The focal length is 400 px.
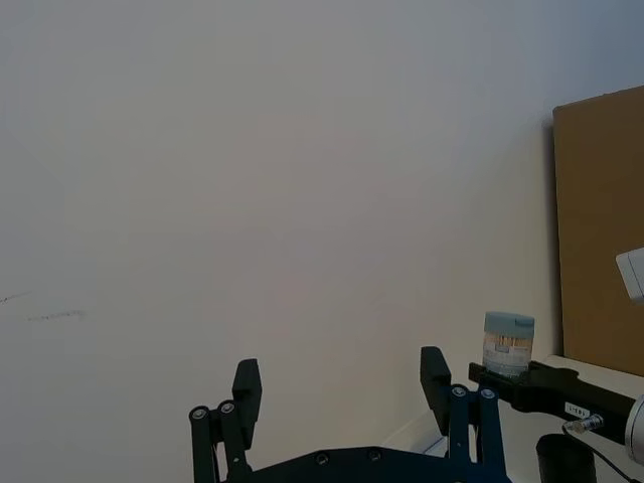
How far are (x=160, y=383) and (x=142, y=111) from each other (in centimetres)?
25.8

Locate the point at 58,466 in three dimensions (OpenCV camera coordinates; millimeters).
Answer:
(-222, 194, 329)

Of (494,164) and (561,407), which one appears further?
(494,164)

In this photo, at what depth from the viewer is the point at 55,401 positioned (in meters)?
0.328

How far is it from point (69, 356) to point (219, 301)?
0.453ft

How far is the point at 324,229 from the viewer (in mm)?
492

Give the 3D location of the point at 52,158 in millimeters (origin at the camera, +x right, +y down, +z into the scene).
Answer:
(-225, -64, 326)

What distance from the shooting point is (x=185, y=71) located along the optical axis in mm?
386

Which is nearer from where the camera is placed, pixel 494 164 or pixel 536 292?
pixel 494 164

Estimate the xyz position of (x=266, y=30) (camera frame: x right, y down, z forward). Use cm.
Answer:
(-6.4, -22.6, 43.5)

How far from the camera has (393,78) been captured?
553 mm

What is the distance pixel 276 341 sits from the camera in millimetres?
454

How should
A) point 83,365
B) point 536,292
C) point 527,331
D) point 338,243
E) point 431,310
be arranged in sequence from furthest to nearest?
1. point 536,292
2. point 431,310
3. point 338,243
4. point 527,331
5. point 83,365

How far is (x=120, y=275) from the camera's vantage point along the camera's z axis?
1.173 ft

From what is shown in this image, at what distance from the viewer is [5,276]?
309 mm

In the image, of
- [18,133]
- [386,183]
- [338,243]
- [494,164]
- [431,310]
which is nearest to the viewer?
[18,133]

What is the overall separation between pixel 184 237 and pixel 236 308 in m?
0.094

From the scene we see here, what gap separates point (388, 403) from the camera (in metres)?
0.564

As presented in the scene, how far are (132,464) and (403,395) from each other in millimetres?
368

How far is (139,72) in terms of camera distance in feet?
1.187

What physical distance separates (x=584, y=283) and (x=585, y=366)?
7.00 inches

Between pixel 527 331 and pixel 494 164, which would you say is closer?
pixel 527 331

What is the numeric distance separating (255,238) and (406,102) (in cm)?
30.5
